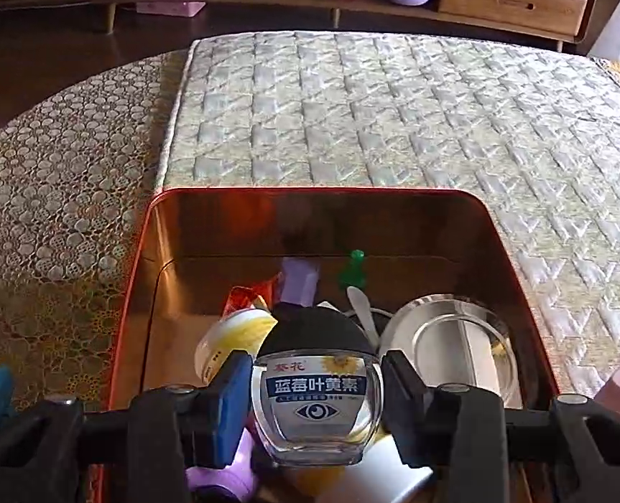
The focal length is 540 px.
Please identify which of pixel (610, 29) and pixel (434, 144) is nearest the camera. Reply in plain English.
Pixel (434, 144) is closest.
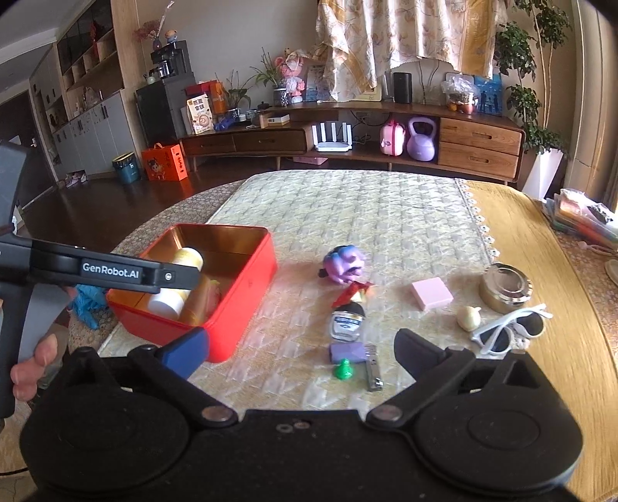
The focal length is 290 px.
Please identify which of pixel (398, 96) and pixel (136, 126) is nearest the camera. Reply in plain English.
Pixel (398, 96) is closest.
